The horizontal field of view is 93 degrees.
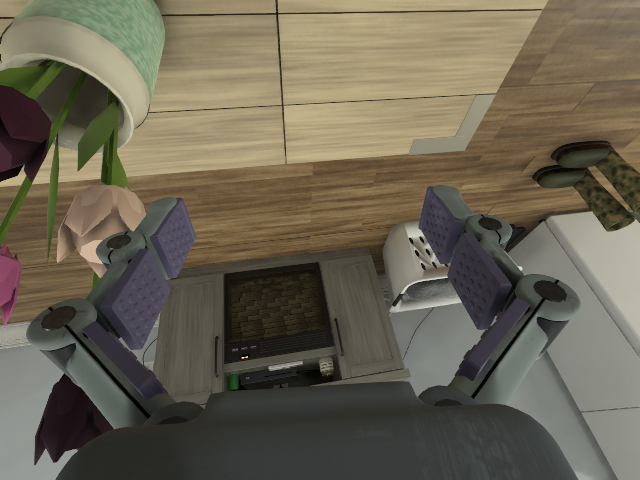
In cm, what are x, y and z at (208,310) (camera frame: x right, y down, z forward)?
(-59.3, 37.5, 160.2)

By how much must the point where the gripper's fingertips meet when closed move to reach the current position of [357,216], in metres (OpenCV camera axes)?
(0.205, -0.112, 1.464)

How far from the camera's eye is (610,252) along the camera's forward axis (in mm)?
1736

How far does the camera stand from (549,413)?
1.841m

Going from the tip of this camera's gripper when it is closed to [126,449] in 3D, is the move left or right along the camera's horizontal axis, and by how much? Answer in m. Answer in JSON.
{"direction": "left", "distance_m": 0.023}

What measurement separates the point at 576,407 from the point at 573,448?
240 millimetres

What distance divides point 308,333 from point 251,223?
63.8 cm

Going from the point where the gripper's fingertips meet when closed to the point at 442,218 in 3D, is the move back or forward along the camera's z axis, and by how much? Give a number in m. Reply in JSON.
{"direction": "back", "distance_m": 0.020}

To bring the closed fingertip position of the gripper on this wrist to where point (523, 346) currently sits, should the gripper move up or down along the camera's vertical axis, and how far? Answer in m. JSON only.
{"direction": "down", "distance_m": 0.040}

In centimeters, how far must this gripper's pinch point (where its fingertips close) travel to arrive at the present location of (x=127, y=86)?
26.0

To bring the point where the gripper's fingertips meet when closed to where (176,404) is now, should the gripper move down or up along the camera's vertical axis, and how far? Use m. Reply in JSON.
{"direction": "down", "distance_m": 0.047}

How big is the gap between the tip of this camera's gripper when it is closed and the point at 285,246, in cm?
160.5

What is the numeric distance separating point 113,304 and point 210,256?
1.699m

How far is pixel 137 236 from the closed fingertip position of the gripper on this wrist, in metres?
0.068

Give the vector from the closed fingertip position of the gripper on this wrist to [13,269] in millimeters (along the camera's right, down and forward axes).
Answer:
(-220, 35, 83)

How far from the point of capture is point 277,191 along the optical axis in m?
1.340

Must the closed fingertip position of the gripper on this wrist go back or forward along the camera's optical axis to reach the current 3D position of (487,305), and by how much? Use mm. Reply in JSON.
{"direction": "back", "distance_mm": 46}

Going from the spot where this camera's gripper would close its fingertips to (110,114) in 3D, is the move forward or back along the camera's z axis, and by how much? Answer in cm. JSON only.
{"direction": "forward", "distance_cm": 10.6}

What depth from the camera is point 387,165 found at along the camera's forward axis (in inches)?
51.93

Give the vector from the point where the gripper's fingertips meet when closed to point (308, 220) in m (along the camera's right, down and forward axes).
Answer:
(-0.054, -0.088, 1.420)
